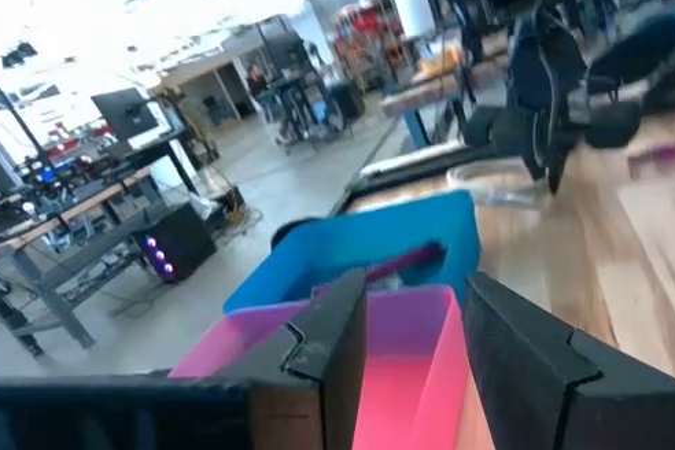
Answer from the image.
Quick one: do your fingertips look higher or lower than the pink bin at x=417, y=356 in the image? Higher.
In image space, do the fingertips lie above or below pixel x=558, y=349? Above.
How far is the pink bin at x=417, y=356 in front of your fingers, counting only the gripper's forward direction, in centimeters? Approx. 22.1 cm.
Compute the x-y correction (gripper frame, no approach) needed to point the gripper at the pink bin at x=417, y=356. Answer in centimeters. Right 2.2 cm / down 18.3 cm.
